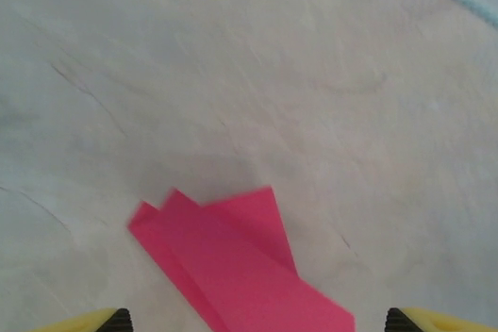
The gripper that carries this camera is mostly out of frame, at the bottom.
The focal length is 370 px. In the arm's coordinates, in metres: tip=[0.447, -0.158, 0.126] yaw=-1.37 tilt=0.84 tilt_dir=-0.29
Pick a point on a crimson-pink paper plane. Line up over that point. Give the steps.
Crimson-pink paper plane: pixel (224, 252)
Where the gripper would land: (159, 307)
Offset right in the image: about 0.029 m
Offset up in the image: about 0.028 m
Image right, in the arm's axes = (cos(yaw), sin(yaw)) = (cos(-1.37), sin(-1.37)) = (0.199, -0.980)
Image up, in the arm's axes = (-sin(yaw), cos(yaw)) = (0.980, 0.199)
Move = offset right * image right + offset up * image up = 0.029 * (0.199, -0.980) + 0.028 * (0.980, 0.199) = (0.033, -0.023) m
Goal = tip + move = (0.447, -0.158) + (0.033, -0.023) = (0.480, -0.181) m
Length of the move = sqrt(0.033^2 + (-0.023)^2) = 0.040 m
Already lined up (within 0.02 m)? 0.040 >= 0.02, so no
